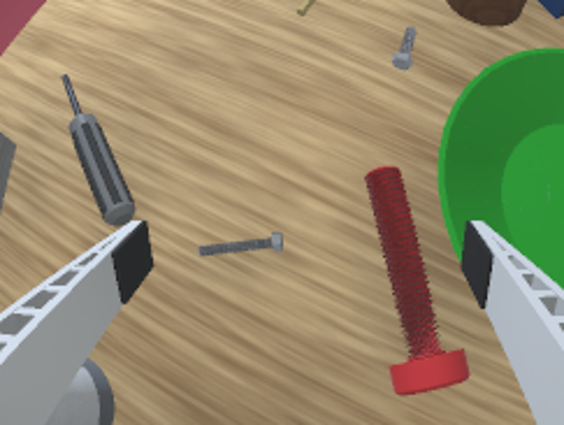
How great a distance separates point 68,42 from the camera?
267 millimetres

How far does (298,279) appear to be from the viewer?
0.673ft

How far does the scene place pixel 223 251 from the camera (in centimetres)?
20.7

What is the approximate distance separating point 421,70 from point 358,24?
0.04m

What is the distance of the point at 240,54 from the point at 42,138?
4.68 inches

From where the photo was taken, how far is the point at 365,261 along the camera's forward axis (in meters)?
0.20

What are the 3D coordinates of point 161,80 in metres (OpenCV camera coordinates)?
(-0.066, -0.071, 0.248)

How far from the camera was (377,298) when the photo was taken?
199 mm

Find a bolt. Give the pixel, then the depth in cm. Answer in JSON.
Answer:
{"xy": [244, 245], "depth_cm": 20.7}

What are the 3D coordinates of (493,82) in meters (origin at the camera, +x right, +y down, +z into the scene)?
(0.098, -0.062, 0.205)

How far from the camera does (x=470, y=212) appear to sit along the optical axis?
190mm

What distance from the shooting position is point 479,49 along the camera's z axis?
235 millimetres

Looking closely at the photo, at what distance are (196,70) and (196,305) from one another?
0.12m

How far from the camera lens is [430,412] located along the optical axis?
18.0 cm

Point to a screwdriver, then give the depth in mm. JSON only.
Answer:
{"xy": [98, 166], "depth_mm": 216}
